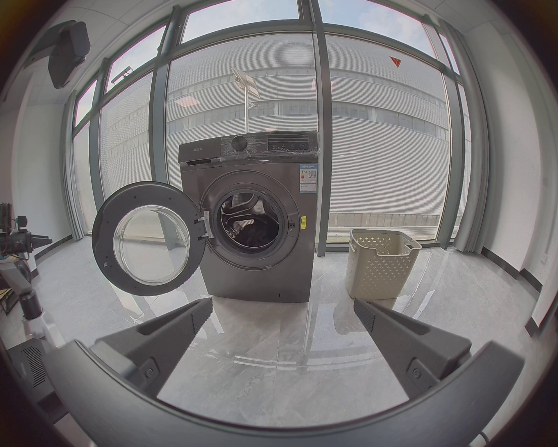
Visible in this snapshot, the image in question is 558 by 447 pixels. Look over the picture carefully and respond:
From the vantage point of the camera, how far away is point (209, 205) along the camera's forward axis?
61.9cm

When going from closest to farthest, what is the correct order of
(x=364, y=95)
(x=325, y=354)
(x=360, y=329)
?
(x=325, y=354)
(x=360, y=329)
(x=364, y=95)

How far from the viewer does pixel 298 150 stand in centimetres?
51.0

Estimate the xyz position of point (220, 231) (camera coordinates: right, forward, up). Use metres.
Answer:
(-0.273, 0.677, -0.038)

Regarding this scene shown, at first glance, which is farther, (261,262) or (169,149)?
(169,149)

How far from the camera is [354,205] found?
1.153 meters

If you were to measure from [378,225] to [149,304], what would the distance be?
5.997 ft

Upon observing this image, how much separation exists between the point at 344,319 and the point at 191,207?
2.881 feet

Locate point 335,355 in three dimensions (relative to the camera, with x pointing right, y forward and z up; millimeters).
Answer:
(233, 477, -544)

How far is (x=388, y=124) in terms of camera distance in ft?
2.912

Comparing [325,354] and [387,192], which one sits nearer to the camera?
[325,354]

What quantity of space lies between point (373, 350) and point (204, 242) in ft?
2.904

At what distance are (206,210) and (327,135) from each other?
2.953 feet

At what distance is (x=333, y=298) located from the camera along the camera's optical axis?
2.606ft

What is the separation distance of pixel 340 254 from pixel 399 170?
876 mm

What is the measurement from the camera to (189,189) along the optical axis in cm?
59.6

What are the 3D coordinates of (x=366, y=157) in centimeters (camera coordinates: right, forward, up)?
(66.9, 100.8, 50.6)

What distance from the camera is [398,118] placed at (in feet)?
2.806

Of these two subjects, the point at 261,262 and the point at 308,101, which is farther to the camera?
the point at 308,101

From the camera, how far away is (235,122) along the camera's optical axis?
41.33 inches

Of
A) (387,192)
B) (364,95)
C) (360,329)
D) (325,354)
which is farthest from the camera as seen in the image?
(387,192)

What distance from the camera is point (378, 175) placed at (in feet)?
3.432

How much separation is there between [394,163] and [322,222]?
0.792m
